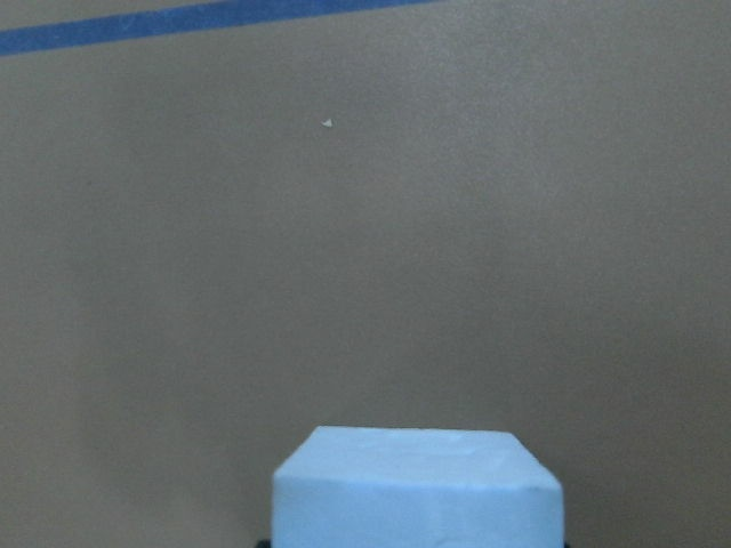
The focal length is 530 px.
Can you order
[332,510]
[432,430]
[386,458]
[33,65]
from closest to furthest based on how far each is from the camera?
[332,510], [386,458], [432,430], [33,65]

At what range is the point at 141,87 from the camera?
0.622ft

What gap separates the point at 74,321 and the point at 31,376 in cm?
2.4

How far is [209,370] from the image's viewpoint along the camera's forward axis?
0.178 metres

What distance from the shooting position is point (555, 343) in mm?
169

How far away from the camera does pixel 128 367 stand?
0.591ft

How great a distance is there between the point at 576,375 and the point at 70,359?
170 mm

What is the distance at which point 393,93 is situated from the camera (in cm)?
18.1

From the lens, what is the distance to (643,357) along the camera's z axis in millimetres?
166

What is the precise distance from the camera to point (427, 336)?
0.566 ft

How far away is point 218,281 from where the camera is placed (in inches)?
7.10

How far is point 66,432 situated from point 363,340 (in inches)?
4.20

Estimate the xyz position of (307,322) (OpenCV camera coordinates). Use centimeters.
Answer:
(-1.9, 1.7, 17.6)

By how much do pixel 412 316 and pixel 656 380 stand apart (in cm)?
7.9

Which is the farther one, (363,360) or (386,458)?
(363,360)

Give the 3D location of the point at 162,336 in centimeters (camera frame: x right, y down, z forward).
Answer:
(-6.9, 2.2, 18.0)

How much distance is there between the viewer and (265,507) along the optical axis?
0.563 ft

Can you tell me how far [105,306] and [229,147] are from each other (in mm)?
70

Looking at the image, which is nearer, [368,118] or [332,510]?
[332,510]

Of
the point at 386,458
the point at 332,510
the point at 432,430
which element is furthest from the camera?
the point at 432,430

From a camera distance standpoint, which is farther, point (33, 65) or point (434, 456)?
point (33, 65)

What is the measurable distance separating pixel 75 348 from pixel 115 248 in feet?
0.122

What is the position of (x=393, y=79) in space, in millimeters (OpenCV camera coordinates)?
(10, -67, 182)
